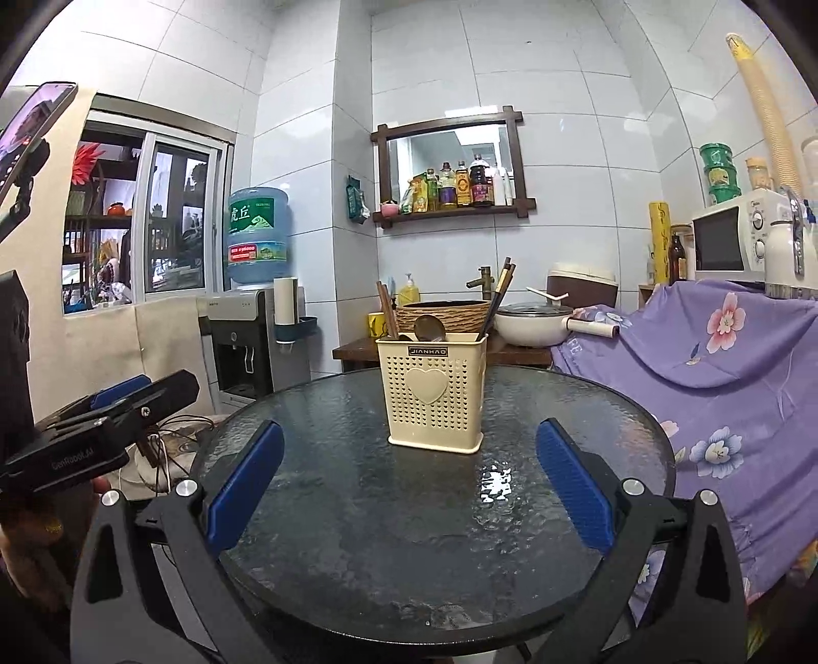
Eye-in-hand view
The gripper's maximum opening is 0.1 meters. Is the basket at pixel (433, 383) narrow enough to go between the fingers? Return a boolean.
false
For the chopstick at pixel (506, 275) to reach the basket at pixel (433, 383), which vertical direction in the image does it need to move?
down
